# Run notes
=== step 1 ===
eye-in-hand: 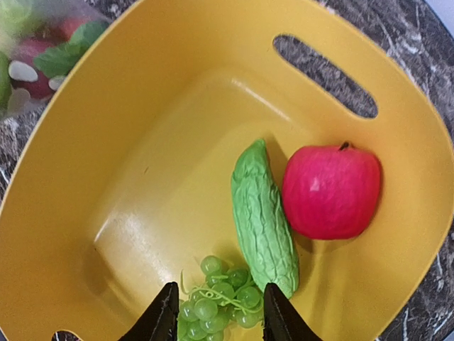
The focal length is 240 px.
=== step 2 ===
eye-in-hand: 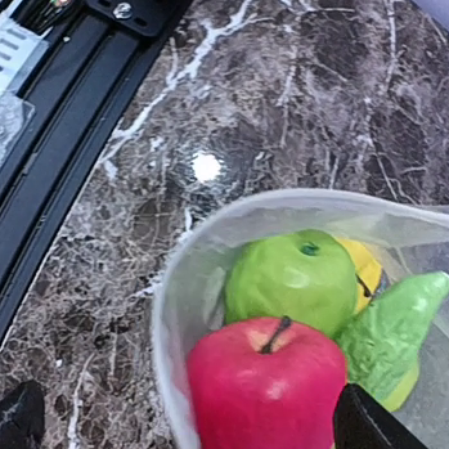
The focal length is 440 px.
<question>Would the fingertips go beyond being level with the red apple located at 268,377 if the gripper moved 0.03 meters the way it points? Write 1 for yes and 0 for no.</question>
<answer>0</answer>
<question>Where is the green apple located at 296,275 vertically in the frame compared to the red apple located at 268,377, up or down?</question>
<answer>up</answer>
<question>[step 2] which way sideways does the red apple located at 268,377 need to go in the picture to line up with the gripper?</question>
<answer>left</answer>
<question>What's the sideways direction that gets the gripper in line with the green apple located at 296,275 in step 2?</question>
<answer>right</answer>
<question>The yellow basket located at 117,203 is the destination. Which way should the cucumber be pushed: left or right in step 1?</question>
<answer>left</answer>
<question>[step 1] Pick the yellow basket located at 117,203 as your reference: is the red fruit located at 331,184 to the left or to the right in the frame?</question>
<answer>right</answer>
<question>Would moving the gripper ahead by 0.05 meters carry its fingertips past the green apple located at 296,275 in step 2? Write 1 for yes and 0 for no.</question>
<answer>0</answer>
